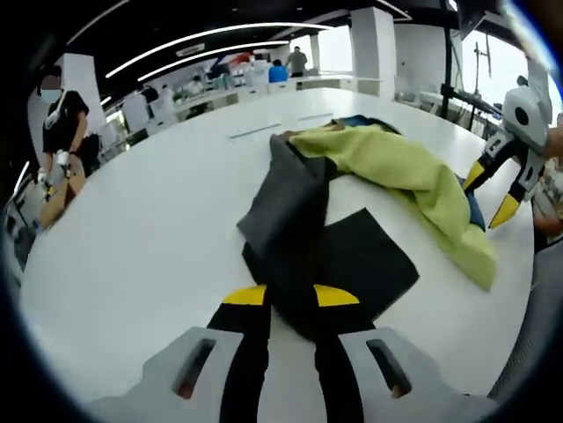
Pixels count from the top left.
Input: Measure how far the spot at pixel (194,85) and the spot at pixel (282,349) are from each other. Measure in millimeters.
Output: 6102 mm or so.
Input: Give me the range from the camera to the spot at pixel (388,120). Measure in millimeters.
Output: Close to 419 mm.
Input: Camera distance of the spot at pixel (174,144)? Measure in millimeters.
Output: 474 mm or so.
